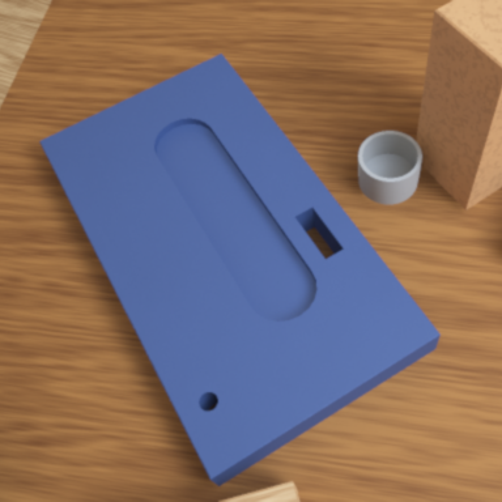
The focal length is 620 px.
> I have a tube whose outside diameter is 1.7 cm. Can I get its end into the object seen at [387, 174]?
yes
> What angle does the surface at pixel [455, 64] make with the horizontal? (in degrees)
90
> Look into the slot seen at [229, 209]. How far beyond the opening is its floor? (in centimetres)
0.5
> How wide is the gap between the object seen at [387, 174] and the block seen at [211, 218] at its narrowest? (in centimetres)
2.2
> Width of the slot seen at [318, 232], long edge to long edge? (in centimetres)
1.1
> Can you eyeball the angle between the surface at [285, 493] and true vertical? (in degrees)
90
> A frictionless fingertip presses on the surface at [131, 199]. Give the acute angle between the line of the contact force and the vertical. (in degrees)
0
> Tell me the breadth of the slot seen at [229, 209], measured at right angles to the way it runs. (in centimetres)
3.5
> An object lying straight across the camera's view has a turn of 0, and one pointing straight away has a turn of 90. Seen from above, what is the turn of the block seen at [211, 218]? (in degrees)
61
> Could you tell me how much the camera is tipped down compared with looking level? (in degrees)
60
